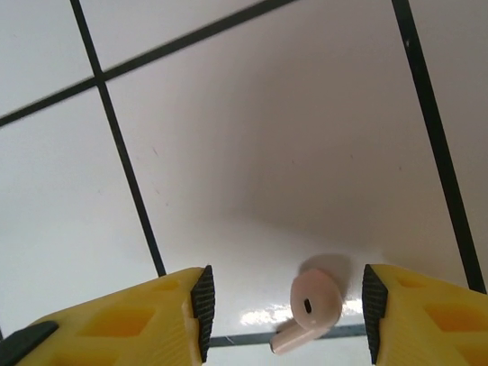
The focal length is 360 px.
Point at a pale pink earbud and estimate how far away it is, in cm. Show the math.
Location: (314, 294)
Edge pixels: (292, 309), (333, 325)
Size in pixels = √((333 − 292)² + (325 − 309)²) = 44 px
Actual size ≈ 1.3 cm
Depth = focal length × actual size / size in pixels = 360 × 1.3 / 44 = 10.6 cm
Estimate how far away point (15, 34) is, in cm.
13.3
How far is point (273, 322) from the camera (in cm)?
11.6
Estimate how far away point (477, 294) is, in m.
0.072
